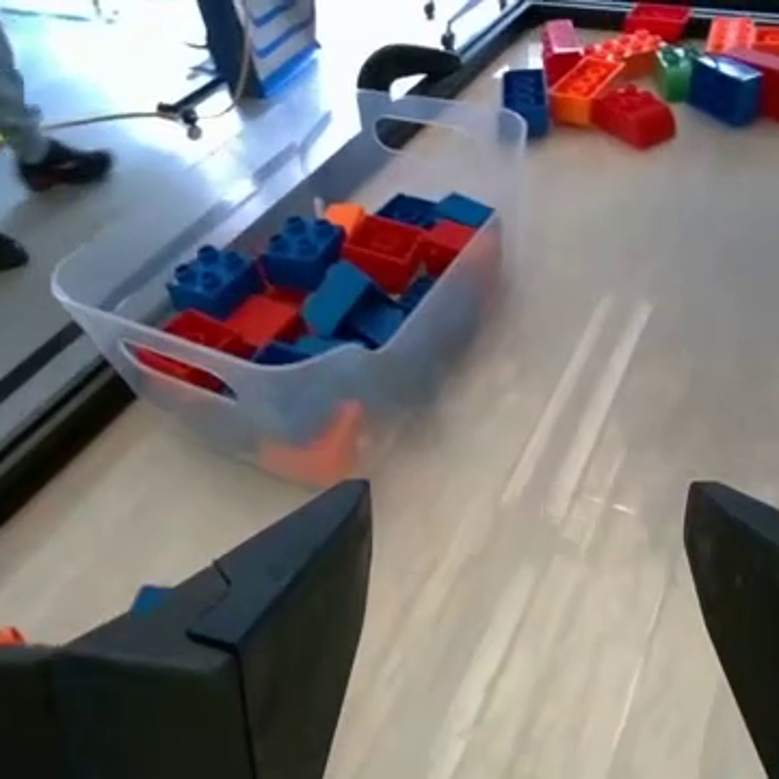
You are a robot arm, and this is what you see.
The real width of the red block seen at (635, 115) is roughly four centimetres.
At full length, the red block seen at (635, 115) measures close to five centimetres.
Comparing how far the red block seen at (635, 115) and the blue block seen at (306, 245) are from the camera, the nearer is the blue block.
